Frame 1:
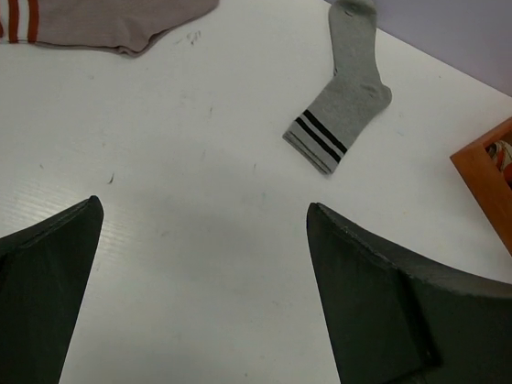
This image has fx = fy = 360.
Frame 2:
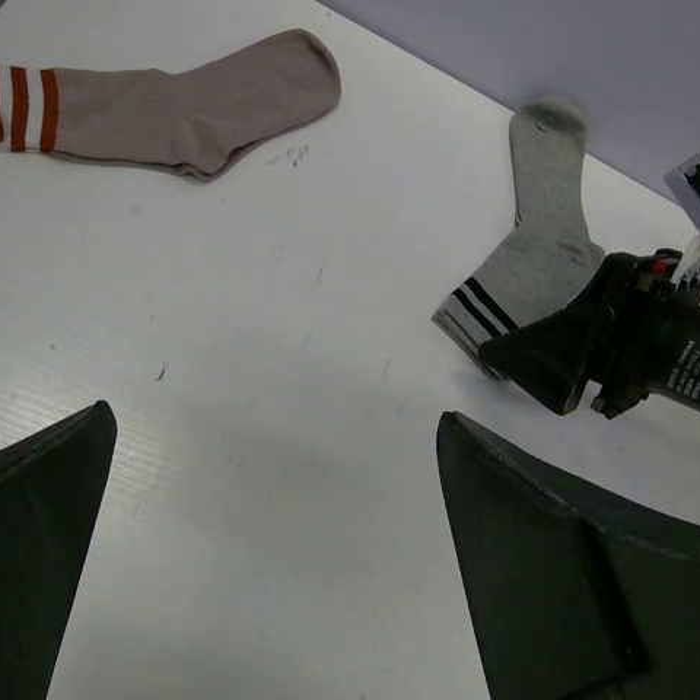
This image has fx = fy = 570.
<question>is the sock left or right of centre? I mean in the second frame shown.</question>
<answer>left</answer>
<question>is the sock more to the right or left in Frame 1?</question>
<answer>right</answer>
